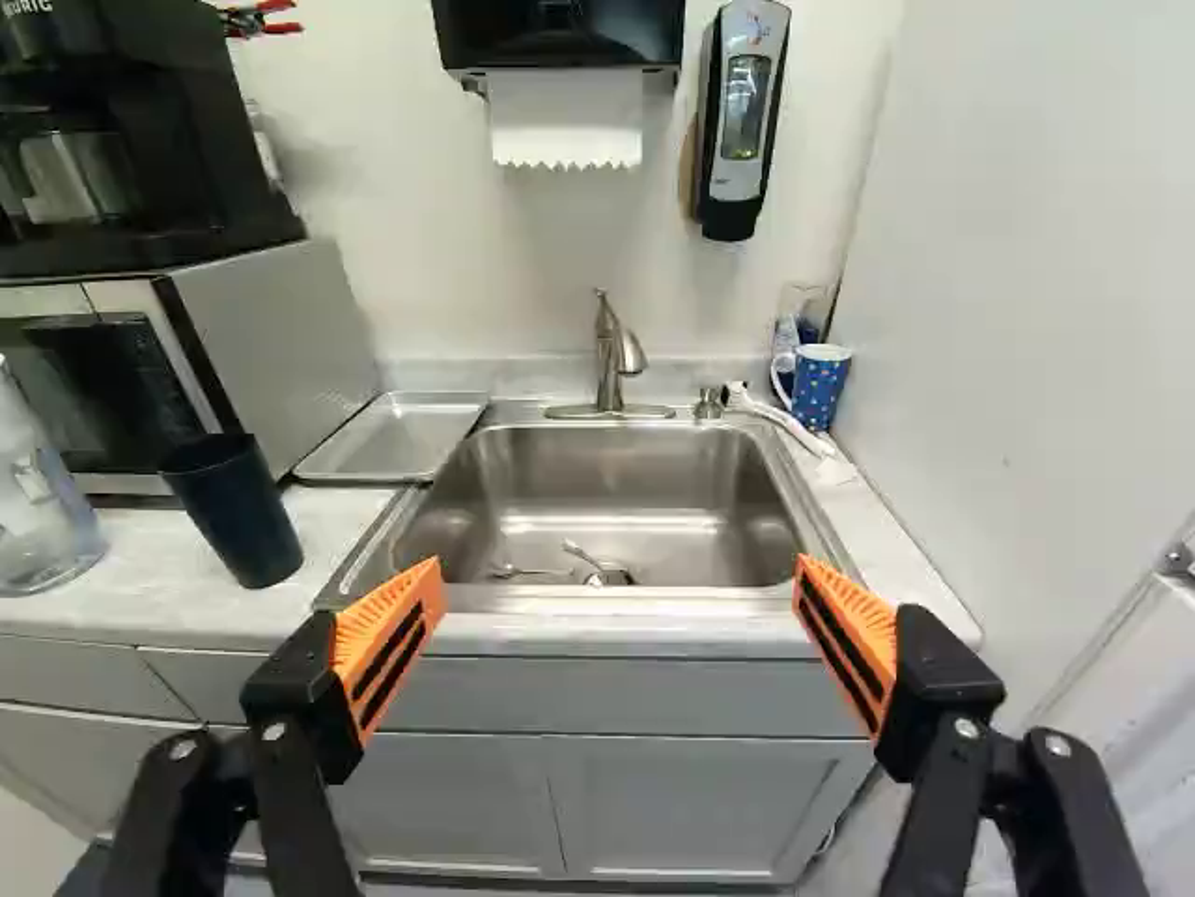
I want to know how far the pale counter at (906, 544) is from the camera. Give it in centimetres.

approximately 53.6 cm

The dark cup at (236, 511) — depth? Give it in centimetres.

approximately 43.6 cm

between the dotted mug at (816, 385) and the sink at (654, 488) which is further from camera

the sink

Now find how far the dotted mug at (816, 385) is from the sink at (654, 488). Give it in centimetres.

approximately 32.9 cm

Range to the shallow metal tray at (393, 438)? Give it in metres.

approximately 0.775 m

